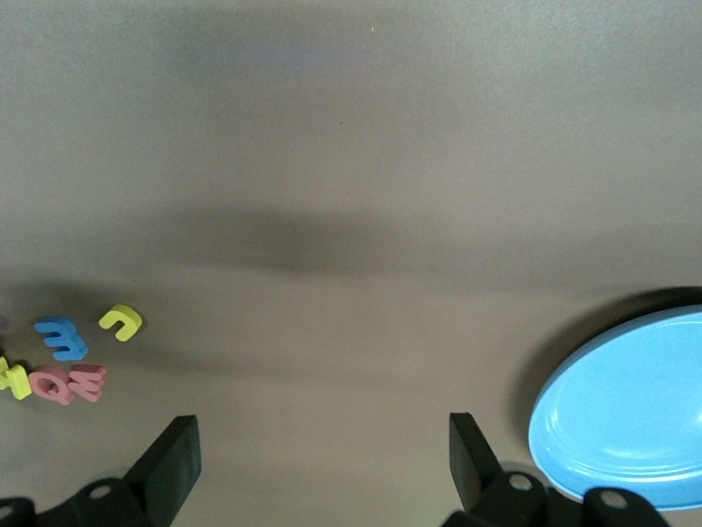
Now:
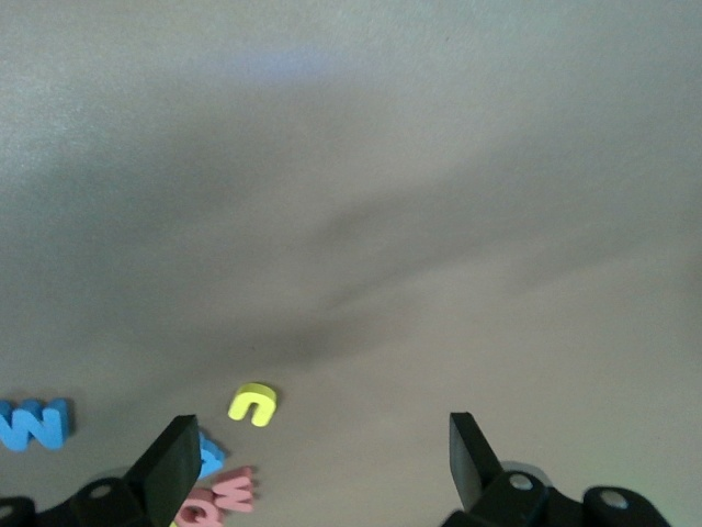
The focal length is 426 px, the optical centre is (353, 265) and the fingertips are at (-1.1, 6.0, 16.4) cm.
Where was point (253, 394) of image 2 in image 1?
[123, 315]
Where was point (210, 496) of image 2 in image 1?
[66, 378]
